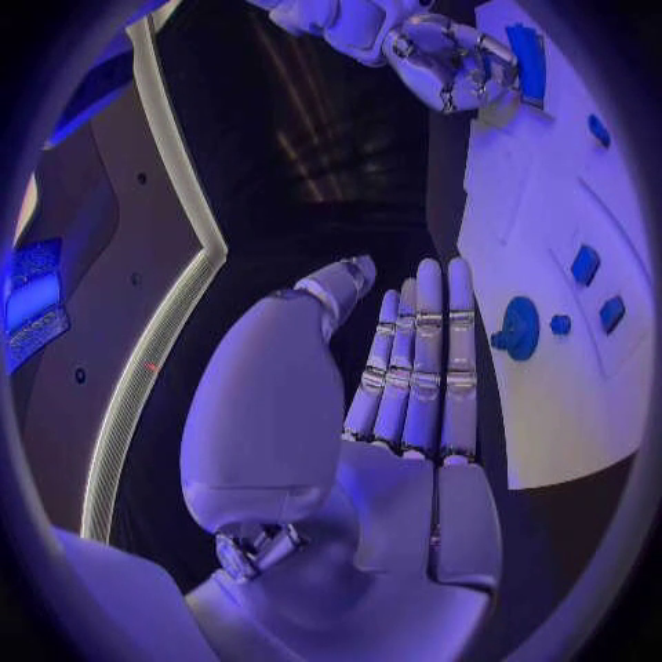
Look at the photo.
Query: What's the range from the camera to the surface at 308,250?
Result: 42.7 inches
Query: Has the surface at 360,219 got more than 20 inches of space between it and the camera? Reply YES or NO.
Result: YES
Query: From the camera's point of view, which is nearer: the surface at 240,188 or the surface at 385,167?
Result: the surface at 385,167
